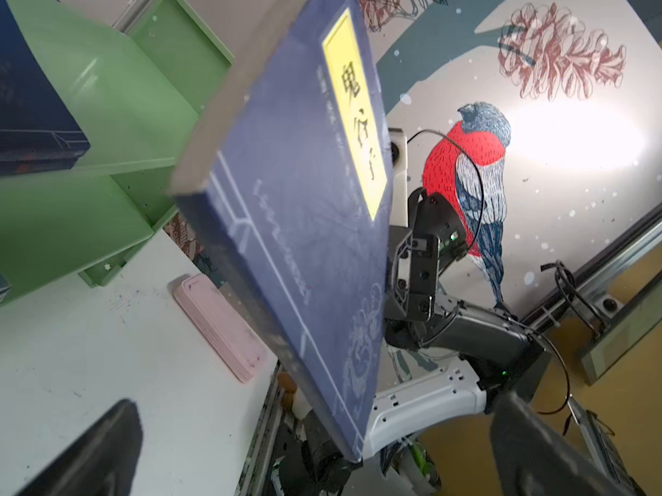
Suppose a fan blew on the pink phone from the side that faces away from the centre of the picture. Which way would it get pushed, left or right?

right

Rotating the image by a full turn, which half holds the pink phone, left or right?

left

